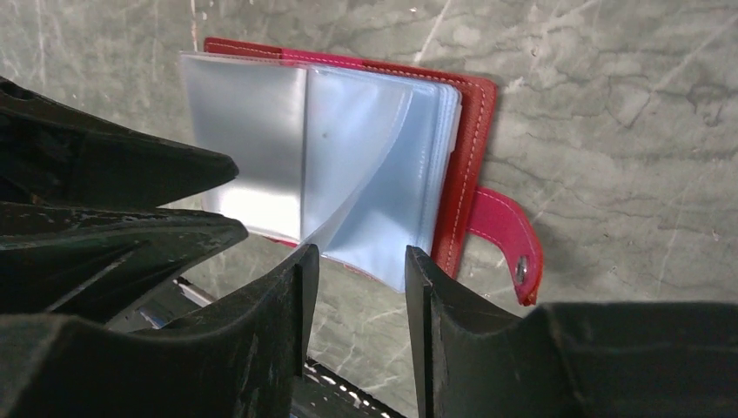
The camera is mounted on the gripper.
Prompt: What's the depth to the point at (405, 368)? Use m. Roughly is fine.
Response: Somewhere near 0.21 m.

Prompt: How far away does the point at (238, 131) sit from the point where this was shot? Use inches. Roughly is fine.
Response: 7 in or so.

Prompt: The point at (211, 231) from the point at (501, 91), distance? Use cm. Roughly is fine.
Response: It's about 12 cm.

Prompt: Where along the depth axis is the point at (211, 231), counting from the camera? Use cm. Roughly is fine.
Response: The depth is 15 cm.

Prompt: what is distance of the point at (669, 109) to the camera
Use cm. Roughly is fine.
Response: The camera is 12 cm from the point at (669, 109).

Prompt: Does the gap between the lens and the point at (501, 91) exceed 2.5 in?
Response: Yes

